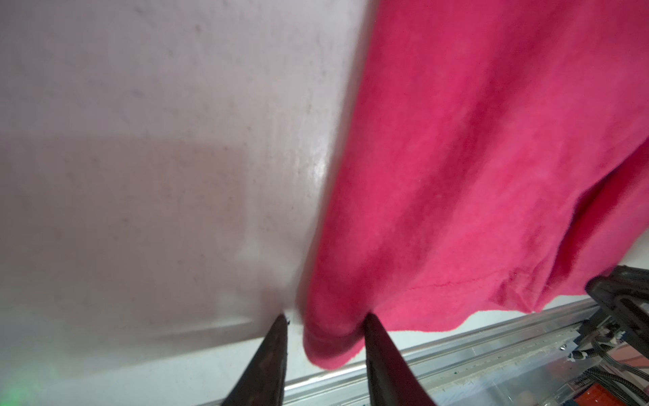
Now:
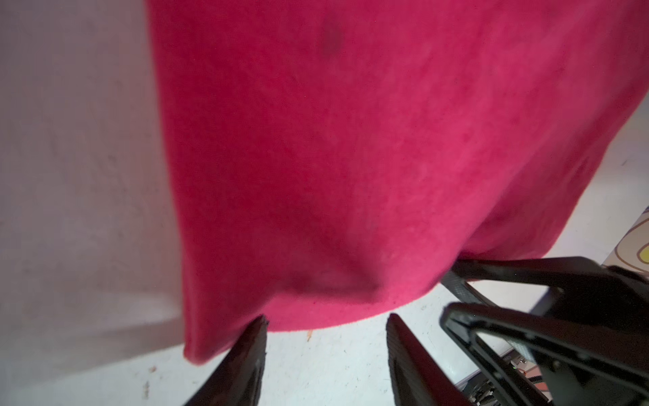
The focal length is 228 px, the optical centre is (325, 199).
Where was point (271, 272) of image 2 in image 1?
moved
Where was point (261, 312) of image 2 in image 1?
moved
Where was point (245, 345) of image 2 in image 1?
on the gripper
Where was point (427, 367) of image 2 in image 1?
on the gripper
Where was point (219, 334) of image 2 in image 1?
moved
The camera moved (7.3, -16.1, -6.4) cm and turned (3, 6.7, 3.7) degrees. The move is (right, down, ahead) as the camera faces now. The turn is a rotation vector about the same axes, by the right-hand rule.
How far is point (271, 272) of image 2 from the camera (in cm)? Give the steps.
Match in image 1: it moved, so can't triangulate
Depth by eye ~ 8.5 cm
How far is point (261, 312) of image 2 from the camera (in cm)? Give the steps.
Match in image 1: it moved, so can't triangulate
Depth by eye ~ 9.2 cm
